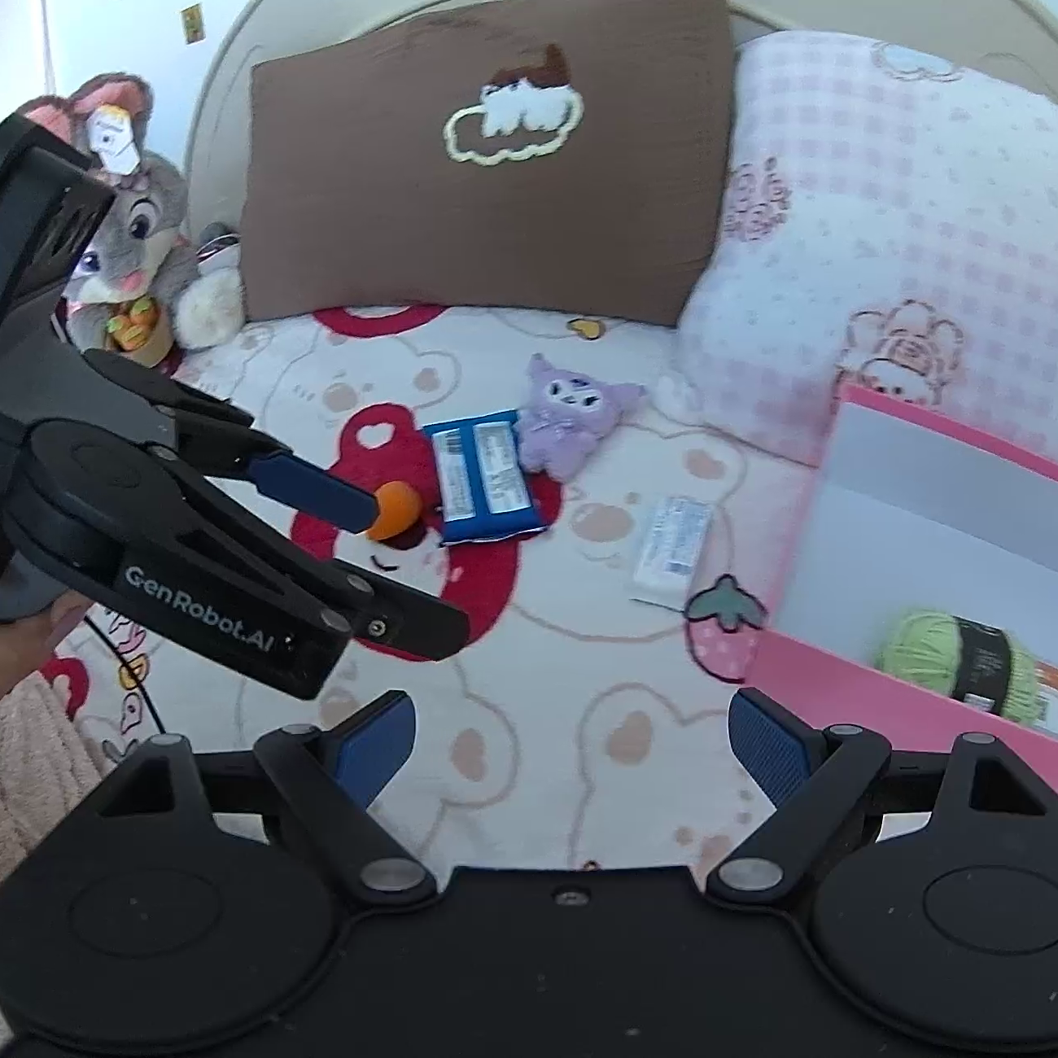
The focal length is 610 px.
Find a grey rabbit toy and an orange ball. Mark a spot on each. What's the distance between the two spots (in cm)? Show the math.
Grey rabbit toy: pixel (133, 245), depth ≈ 49.8 cm
Orange ball: pixel (395, 511), depth ≈ 47.3 cm
Gap in the image plane ≈ 49.5 cm
Depth gap = 49.8 − 47.3 = 2.5 cm
Total distance = √(gap in the image plane² + depth gap²) = √(49.5² + 2.5²) = 49.6 cm
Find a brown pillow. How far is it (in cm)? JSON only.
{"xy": [487, 163], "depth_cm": 48.3}
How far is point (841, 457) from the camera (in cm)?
43.5
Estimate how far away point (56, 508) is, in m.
0.09
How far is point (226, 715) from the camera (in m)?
0.41
